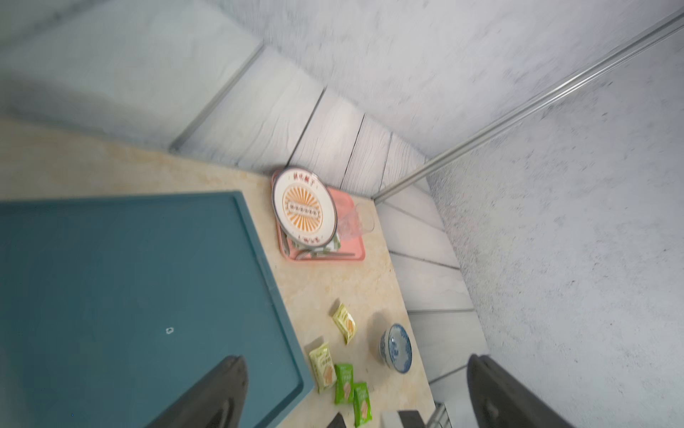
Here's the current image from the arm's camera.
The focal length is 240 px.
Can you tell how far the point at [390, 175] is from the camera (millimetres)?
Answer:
around 846 millimetres
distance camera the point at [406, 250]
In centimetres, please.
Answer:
around 89.1 centimetres
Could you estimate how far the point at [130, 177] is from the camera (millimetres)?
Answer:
around 369 millimetres
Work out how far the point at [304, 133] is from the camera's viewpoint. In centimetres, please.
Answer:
around 54.7 centimetres
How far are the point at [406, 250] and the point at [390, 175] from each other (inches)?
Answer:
around 10.4 inches
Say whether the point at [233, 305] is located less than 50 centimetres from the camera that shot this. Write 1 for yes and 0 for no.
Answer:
1
